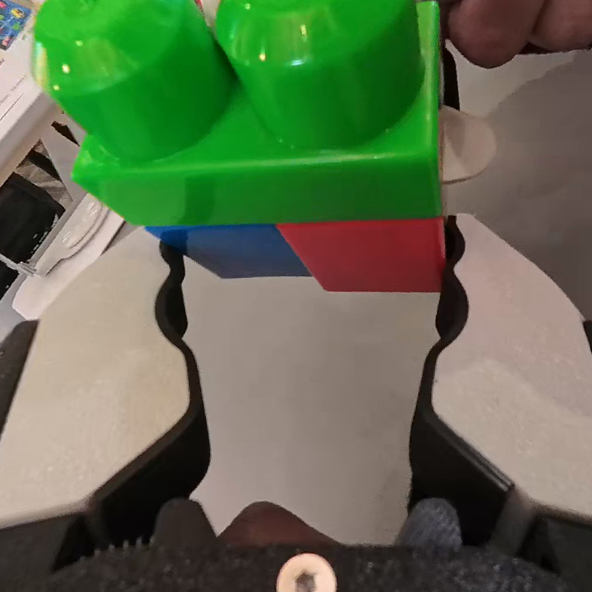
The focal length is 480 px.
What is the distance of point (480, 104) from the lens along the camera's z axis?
0.804 ft

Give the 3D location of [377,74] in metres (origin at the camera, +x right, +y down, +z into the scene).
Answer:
(0.011, -0.029, 0.061)

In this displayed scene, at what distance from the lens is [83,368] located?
81 mm

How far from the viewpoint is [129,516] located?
7.0 centimetres

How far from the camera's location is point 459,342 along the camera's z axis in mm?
84

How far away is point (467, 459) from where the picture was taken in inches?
2.64

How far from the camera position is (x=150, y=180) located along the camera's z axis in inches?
3.18

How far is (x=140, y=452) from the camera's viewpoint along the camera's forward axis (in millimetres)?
69

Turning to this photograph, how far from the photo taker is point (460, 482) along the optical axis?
0.070 m

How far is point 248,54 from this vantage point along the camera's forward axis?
0.060 m

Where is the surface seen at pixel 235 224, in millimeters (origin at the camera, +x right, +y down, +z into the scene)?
(-12, -15, 95)

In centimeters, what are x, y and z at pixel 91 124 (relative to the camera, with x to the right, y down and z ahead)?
(-3.1, -2.7, 7.3)
